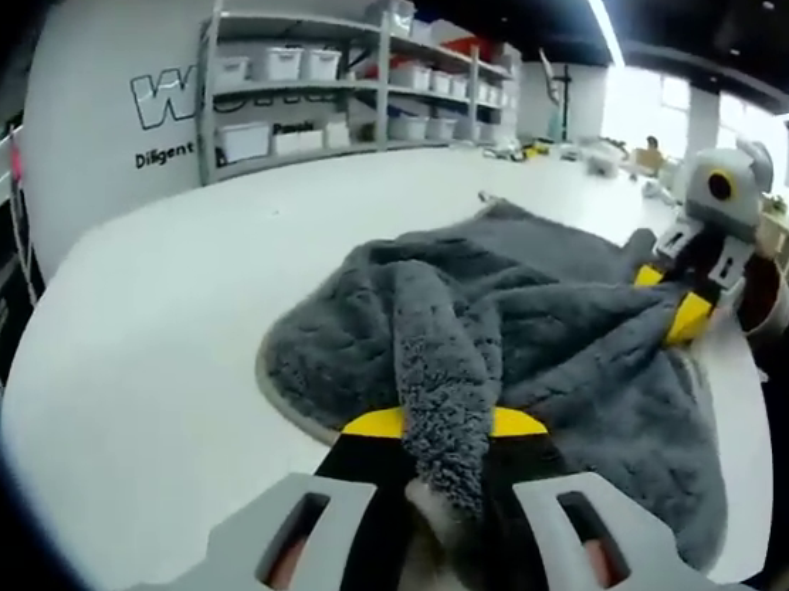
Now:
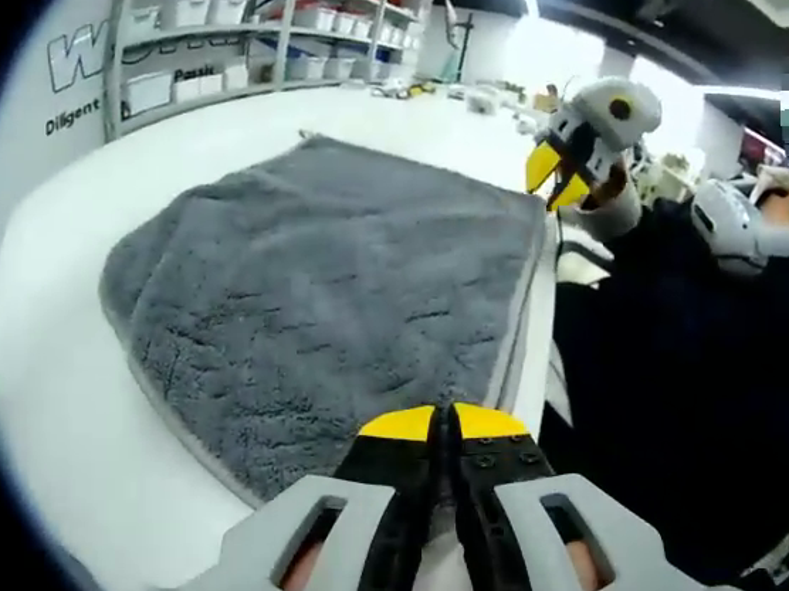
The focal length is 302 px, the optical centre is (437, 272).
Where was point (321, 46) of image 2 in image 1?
[420, 105]
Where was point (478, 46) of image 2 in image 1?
[576, 100]
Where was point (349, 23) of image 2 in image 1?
[446, 82]
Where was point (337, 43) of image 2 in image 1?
[436, 102]
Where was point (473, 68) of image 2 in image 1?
[575, 125]
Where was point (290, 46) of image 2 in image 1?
[389, 105]
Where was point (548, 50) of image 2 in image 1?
[639, 99]
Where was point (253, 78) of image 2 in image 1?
[354, 136]
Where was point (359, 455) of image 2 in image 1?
on the gripper
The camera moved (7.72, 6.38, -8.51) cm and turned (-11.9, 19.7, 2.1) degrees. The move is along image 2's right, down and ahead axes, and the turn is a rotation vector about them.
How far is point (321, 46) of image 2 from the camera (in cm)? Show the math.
Match in image 1: (420, 105)
Lens distortion: too large to triangulate
Depth ≈ 279.6 cm
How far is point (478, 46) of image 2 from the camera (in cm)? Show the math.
Match in image 1: (576, 100)
Lens distortion: too large to triangulate
Depth ≈ 461.9 cm
